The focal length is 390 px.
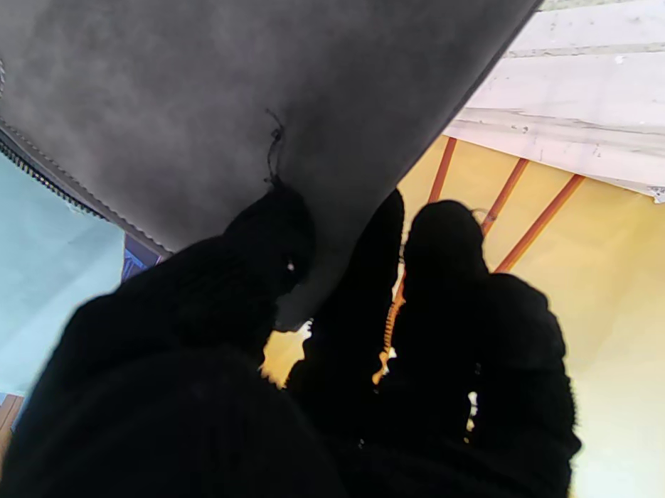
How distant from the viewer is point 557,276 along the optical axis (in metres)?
0.47

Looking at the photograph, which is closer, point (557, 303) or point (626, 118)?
point (626, 118)

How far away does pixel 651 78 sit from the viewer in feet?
0.88

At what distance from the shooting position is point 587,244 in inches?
18.68

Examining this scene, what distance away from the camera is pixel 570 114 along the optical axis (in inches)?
14.27

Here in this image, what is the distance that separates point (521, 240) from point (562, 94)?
202 mm

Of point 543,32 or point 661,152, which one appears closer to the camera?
point 543,32

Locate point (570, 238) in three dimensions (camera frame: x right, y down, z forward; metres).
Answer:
(0.273, -0.012, 0.482)

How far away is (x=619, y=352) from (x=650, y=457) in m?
0.10

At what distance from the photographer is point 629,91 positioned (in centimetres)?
29.3

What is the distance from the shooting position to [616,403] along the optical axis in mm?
423

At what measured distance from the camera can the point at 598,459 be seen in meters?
0.42

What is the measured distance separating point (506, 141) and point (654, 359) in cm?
27.6

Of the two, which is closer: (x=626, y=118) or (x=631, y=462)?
(x=626, y=118)

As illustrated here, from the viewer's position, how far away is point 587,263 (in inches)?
18.43

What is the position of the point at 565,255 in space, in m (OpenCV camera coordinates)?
(0.265, 0.008, 0.477)

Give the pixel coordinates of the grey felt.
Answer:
(207,101)

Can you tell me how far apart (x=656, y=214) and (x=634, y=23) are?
318mm
